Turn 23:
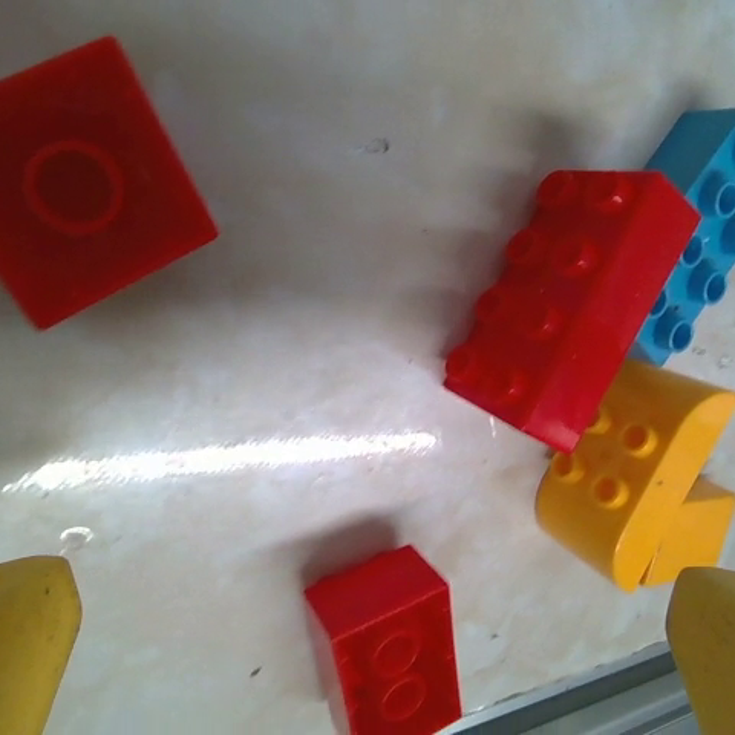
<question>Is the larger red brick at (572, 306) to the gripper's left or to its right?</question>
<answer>right</answer>
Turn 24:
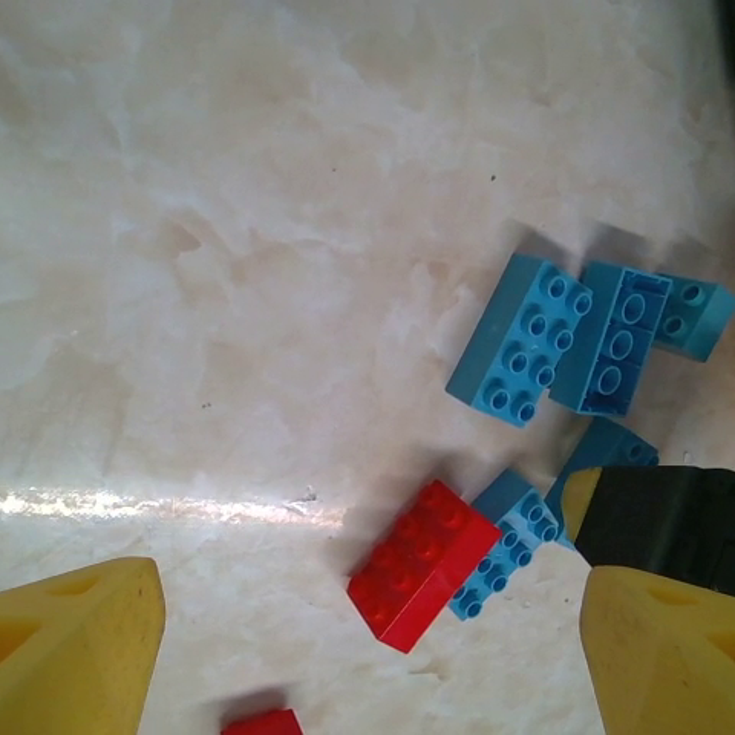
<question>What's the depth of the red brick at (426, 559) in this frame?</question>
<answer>24.0 centimetres</answer>
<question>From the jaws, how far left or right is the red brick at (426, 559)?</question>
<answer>right by 2.1 centimetres</answer>
